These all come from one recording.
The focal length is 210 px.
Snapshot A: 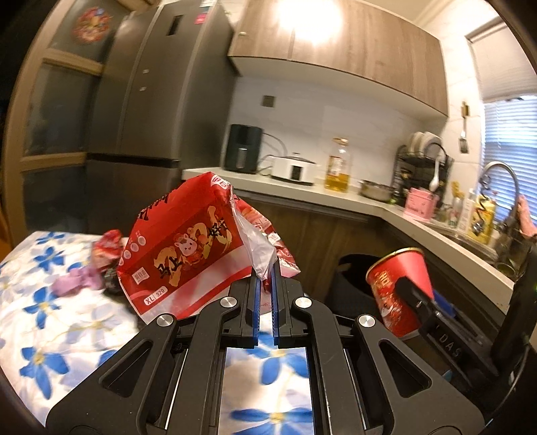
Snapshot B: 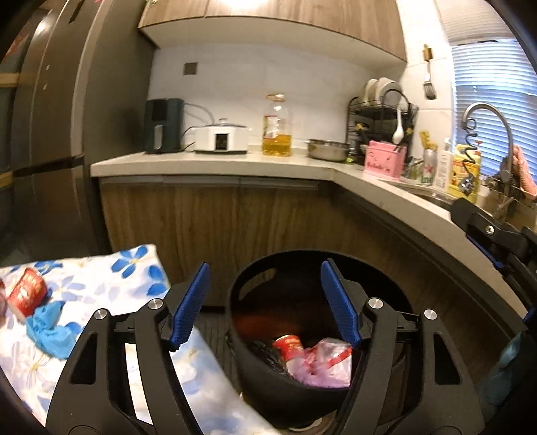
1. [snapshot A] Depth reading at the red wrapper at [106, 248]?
Roughly 27.8 cm.
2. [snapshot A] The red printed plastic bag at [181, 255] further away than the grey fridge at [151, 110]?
No.
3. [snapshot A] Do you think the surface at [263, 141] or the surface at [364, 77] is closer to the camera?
The surface at [364, 77].
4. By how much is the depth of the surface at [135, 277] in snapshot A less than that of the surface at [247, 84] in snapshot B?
93.0 cm.
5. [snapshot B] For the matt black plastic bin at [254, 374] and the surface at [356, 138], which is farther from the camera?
The surface at [356, 138].
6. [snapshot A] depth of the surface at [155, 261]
Roughly 13.4 cm.
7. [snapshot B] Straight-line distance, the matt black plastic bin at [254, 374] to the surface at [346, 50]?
Roughly 144.8 cm.
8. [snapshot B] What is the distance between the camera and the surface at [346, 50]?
Roughly 87.7 cm.
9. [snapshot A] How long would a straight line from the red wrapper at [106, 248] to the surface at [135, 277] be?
Roughly 22.9 cm.
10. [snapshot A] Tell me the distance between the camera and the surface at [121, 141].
Roughly 79.9 cm.
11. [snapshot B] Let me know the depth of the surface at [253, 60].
Roughly 101.0 cm.
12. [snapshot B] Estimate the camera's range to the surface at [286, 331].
Roughly 36.5 cm.
